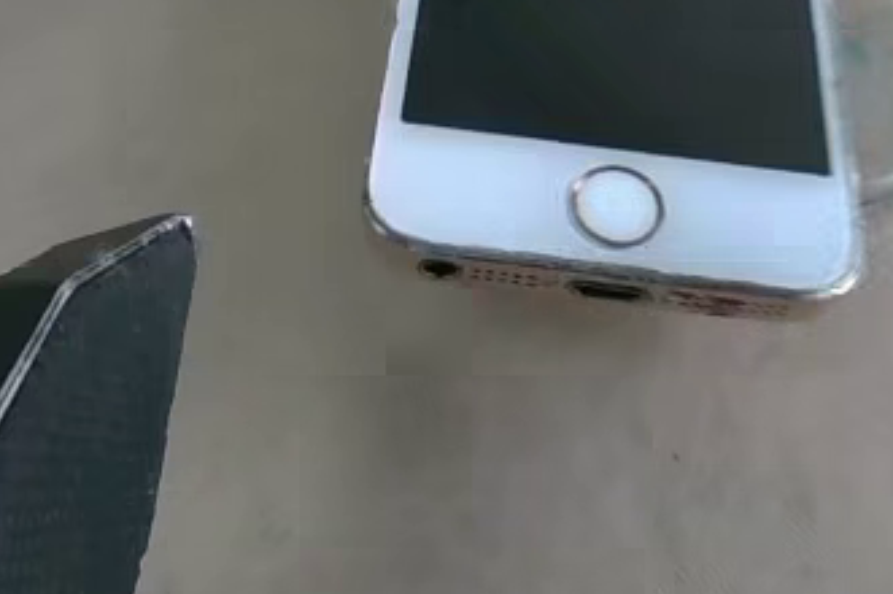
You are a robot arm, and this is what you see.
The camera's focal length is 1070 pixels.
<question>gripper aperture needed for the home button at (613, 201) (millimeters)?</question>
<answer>10</answer>
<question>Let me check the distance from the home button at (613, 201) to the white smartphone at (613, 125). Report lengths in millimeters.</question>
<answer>10</answer>
